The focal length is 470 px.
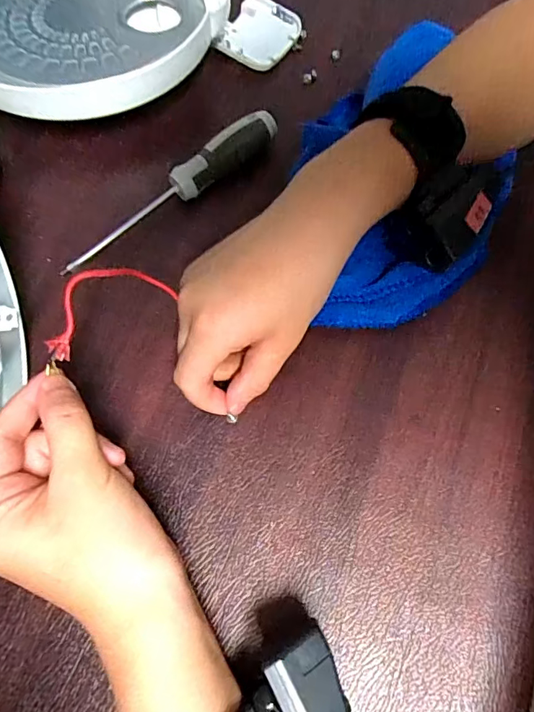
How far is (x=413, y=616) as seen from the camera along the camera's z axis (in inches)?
9.46

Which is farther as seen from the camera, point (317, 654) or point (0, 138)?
point (0, 138)

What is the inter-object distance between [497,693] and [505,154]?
0.300m

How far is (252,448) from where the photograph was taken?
0.274 metres

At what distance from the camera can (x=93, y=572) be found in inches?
7.46

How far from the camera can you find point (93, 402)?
288mm

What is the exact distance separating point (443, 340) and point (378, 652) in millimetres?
179

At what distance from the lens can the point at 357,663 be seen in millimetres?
233

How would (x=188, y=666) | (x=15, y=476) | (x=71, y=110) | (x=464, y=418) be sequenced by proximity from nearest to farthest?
(x=188, y=666) → (x=15, y=476) → (x=464, y=418) → (x=71, y=110)

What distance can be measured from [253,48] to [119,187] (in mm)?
171

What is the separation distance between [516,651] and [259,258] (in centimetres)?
23.3

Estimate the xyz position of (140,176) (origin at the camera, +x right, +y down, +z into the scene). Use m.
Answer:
(-0.099, -0.141, 0.367)

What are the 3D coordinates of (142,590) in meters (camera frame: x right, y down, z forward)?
(-0.051, 0.096, 0.191)

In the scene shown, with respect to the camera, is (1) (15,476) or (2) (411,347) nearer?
(1) (15,476)

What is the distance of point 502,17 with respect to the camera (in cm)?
26.2

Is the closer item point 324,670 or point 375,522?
point 324,670

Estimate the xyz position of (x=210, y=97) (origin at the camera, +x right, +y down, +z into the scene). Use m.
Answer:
(-0.047, -0.216, 0.392)

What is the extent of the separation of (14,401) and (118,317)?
0.309ft

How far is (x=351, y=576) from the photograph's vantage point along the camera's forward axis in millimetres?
248

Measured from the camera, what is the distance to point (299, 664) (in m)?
0.200

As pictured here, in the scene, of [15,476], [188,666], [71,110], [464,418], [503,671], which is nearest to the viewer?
[188,666]

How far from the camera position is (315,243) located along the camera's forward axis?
0.233 metres

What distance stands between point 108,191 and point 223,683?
1.066 feet
